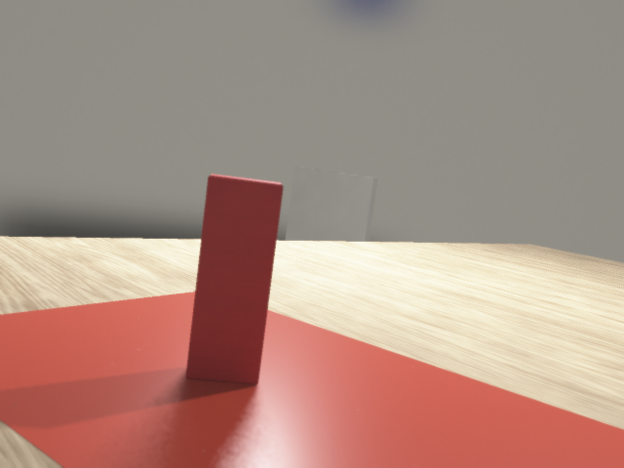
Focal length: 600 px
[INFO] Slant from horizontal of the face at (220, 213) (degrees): 90 deg
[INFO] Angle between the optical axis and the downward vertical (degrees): 83 deg
